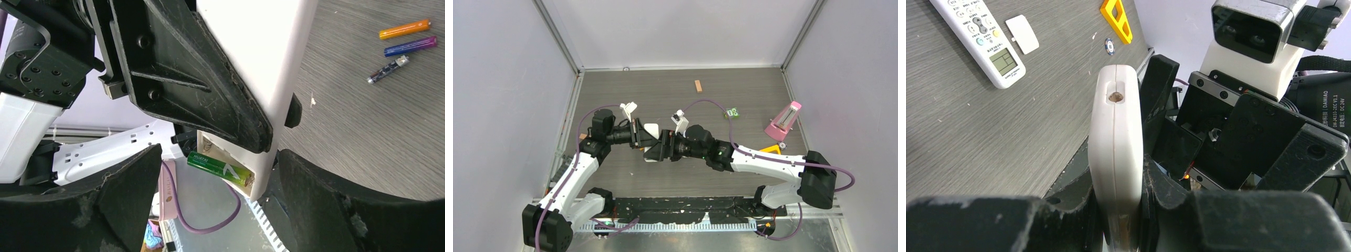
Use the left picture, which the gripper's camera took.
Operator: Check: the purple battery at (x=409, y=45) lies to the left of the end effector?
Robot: no
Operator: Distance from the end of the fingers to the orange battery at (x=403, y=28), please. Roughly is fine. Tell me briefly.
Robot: It's 25 cm.
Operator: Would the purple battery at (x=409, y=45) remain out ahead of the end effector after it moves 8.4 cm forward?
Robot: yes
